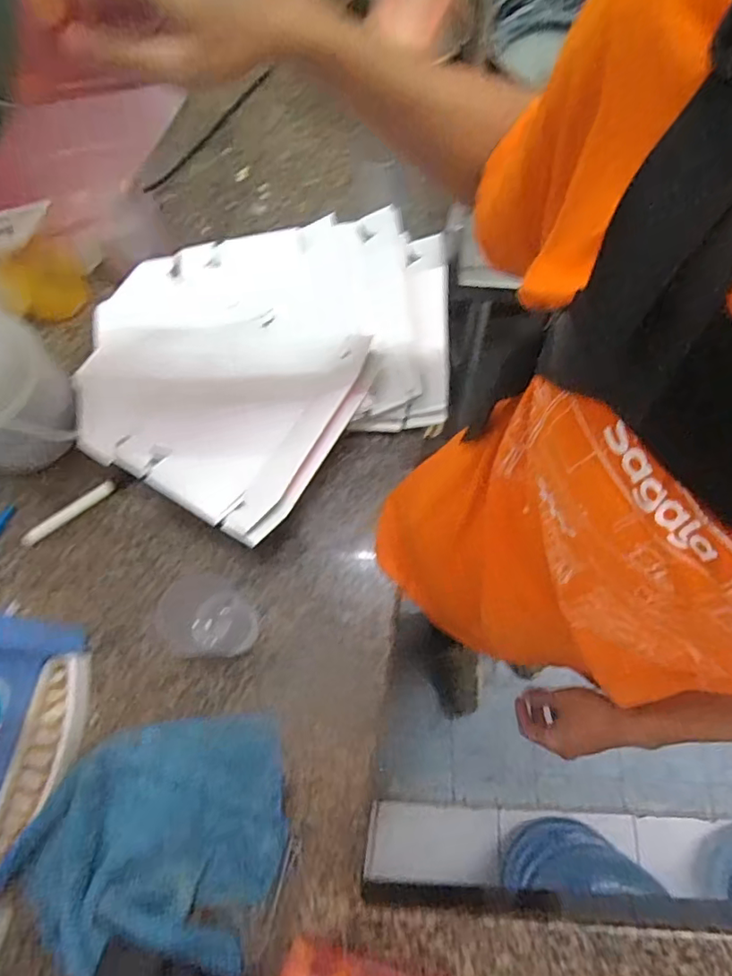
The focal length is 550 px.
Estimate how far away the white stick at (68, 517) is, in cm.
70.2
